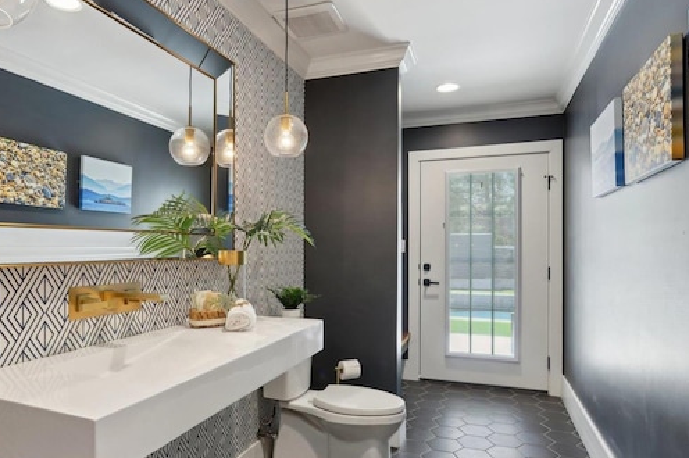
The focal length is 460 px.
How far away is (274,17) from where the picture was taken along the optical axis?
2.54m

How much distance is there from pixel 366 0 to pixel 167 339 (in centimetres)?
189

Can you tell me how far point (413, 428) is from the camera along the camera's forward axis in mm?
3160

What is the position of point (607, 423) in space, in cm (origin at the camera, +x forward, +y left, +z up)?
(250, -137, -103)

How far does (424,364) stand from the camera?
4.31 m

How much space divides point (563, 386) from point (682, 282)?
8.37ft

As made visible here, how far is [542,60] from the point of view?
10.7 ft

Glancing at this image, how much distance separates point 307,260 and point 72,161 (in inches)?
72.9

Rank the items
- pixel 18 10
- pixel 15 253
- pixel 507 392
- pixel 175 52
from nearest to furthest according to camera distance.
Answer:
pixel 18 10, pixel 15 253, pixel 175 52, pixel 507 392

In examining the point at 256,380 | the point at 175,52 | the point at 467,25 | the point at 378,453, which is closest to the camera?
the point at 256,380

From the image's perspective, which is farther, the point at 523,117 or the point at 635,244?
the point at 523,117

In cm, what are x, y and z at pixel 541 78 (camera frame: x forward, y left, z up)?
(360, -142, 109)

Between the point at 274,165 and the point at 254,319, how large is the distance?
1122 mm

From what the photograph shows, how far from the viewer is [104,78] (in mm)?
1584

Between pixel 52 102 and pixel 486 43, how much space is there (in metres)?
2.48

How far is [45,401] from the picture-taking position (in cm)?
94

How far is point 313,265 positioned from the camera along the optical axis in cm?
311

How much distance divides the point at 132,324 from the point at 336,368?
4.57ft

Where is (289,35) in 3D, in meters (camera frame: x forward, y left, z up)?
(2.76, 0.33, 1.13)

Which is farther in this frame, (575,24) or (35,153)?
(575,24)

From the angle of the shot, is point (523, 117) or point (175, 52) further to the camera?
point (523, 117)

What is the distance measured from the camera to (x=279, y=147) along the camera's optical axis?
213cm

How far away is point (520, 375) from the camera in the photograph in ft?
13.5
